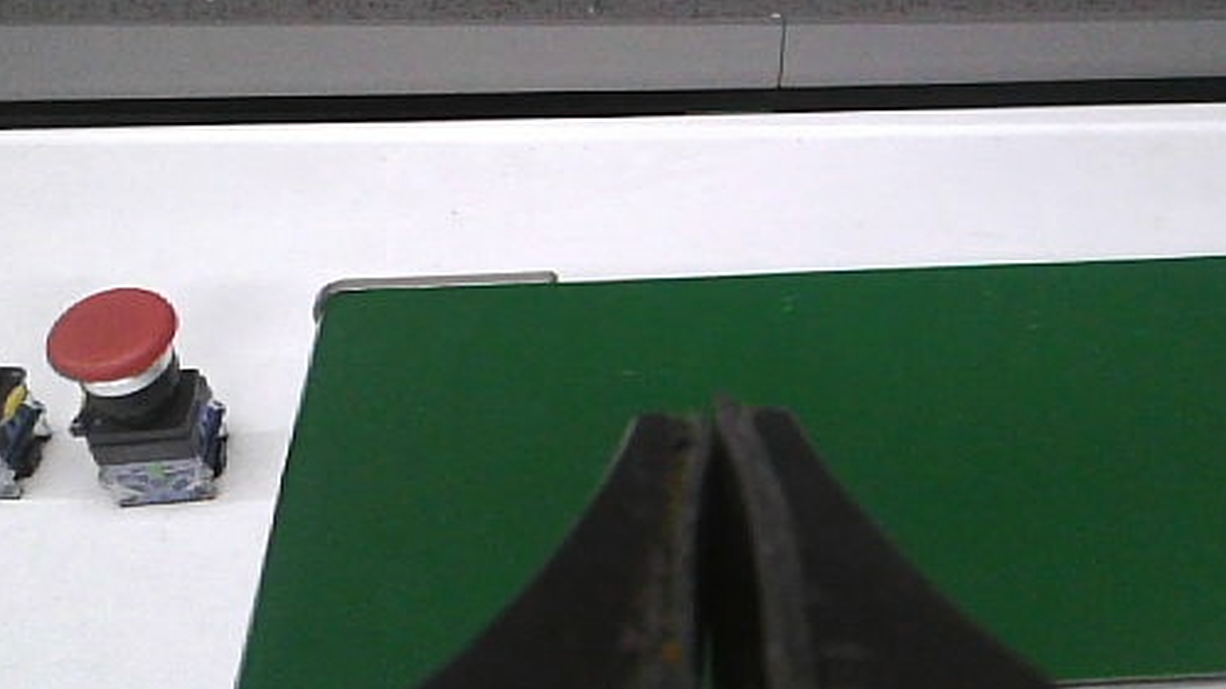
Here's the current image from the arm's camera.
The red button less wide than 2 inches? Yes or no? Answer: Yes
